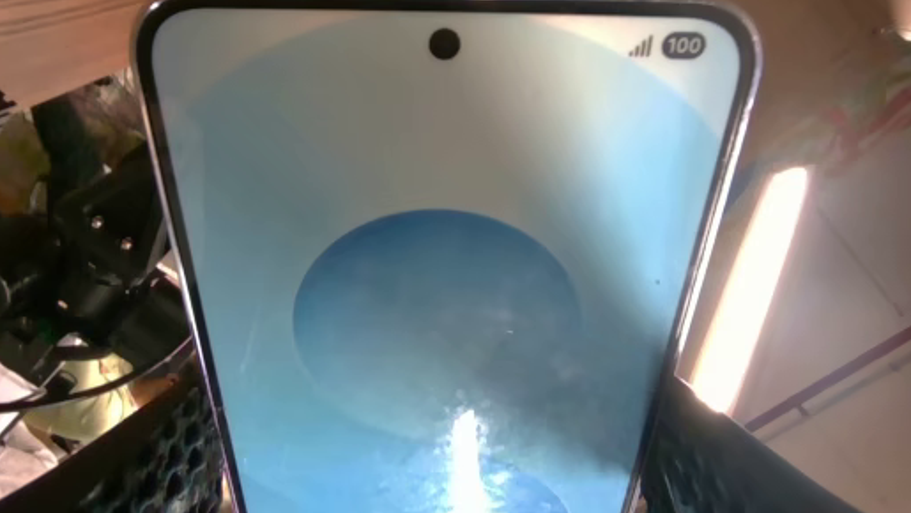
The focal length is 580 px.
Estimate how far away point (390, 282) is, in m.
0.074
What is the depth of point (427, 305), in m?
0.075
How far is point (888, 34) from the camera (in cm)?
82.7
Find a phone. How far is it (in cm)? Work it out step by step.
Pixel: (443, 154)
Edge pixels: (178, 252), (705, 255)
Apparent size = √((705 − 178)² + (255 − 252)²) = 527 px
True size ≈ 6.6 cm
Depth = focal length × true size / apparent size = 580 × 6.6 / 527 = 7.3 cm
